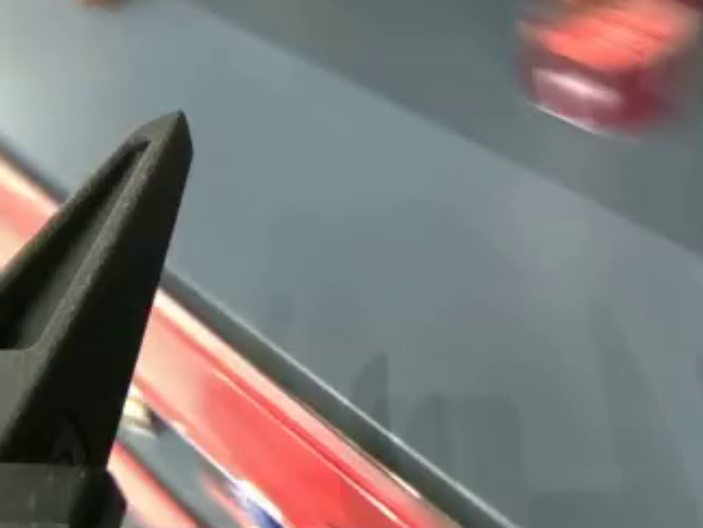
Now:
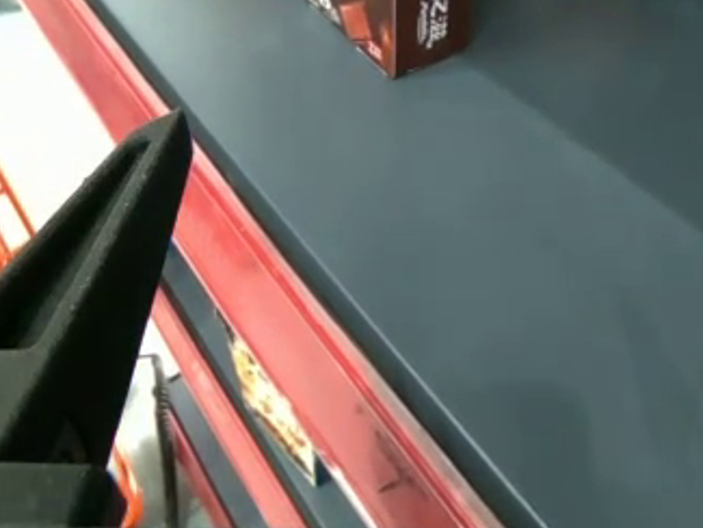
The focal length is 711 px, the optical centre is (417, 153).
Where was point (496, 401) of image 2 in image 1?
[181, 232]
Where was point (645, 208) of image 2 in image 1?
[316, 80]
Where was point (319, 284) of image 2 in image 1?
[32, 179]
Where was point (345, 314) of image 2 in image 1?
[55, 196]
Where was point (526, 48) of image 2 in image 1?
out of view
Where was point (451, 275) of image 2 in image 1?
hidden
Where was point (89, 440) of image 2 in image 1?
on the gripper
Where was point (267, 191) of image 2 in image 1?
out of view
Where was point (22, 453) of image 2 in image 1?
on the gripper
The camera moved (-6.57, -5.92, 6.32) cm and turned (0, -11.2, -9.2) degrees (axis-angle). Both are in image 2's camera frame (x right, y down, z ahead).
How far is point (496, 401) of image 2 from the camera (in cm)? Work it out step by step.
Match in image 1: (181, 232)
Lens distortion: small
Without the rotation = (181, 232) rotated by (0, 11.2, 9.2) degrees = (318, 202)
Disparity in y = 202 - 401 = -199 px
Pixels from centre = 202 - 153 = 49 px
Depth = (focal length * move down - pixels from centre * move ahead) / disparity = (711 * (-5.92) - 49 * 6.32) / (-199) = (-4209.12 - 309.68) / (-199) = -4518.8 / (-199) = 22.7 cm
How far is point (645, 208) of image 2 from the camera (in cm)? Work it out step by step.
Match in image 1: (316, 80)
Lens distortion: small
Without the rotation = (316, 80) rotated by (0, 11.2, 9.2) degrees = (468, 77)
Disparity in x = 468 - 645 = -177 px
Pixels from centre = 468 - 417 = 51 px
Depth = (focal length * move right - pixels from centre * move ahead) / disparity = (711 * (-6.57) - 51 * 6.32) / (-177) = (-4671.27 - 322.32) / (-177) = -4993.59 / (-177) = 28.2 cm
